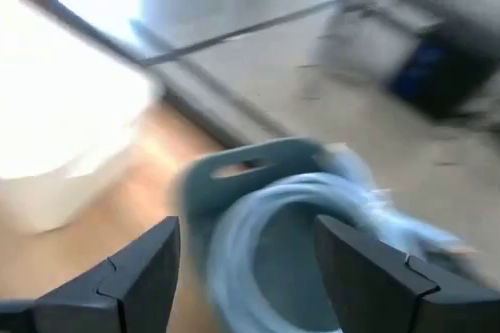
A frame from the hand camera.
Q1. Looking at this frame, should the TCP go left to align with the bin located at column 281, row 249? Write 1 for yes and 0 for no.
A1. 0

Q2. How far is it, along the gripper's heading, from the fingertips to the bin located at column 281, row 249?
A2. About 149mm along the axis.

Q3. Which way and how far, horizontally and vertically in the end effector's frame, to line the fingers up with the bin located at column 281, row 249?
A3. It's 39mm right and 103mm down in the gripper's frame.

